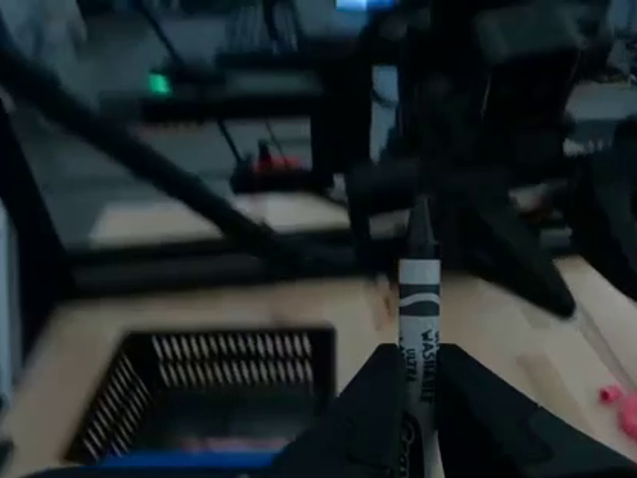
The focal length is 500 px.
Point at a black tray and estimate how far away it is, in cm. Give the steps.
Pixel: (213, 383)
Endpoints: (197, 332), (202, 439)
Apparent span = √((202 - 197)² + (439 - 332)²) = 107 px
Real span ≈ 7.6 cm
Distance = focal length · real span / apparent span = 500 · 7.6 / 107 = 35.5 cm
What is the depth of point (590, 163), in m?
0.24
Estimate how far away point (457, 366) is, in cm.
9.3
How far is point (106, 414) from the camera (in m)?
0.32
